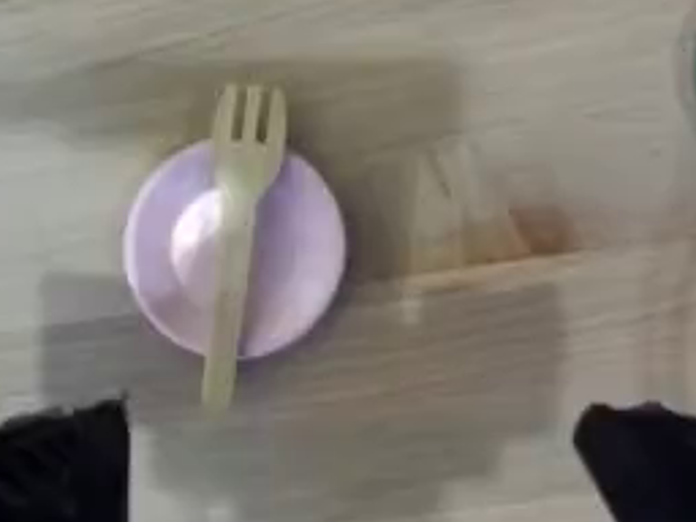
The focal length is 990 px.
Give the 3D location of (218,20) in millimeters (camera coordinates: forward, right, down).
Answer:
(365, -47, -87)

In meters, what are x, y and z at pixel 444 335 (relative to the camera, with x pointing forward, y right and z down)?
(0.384, 0.034, 0.028)

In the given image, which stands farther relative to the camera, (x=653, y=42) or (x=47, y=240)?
(x=653, y=42)

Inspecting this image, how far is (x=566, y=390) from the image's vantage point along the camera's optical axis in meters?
0.393

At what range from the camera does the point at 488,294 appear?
0.386 metres

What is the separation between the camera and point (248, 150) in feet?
1.153

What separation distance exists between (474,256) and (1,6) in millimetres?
196

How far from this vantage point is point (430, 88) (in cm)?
37.8

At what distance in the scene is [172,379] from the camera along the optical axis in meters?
0.370

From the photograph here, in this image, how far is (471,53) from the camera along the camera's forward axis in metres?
0.380

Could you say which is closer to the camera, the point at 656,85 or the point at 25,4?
the point at 25,4

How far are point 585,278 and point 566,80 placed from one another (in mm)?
71

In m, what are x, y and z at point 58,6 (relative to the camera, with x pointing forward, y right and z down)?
(0.356, -0.105, -0.093)

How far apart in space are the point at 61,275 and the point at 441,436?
0.156m

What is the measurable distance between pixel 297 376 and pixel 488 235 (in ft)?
0.283

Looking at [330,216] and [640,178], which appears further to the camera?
[640,178]

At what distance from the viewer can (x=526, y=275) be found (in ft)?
1.271

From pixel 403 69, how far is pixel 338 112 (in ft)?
0.089

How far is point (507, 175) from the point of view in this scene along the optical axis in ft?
1.261

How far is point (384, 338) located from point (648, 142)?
0.115 meters

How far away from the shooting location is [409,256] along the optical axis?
1.249 feet
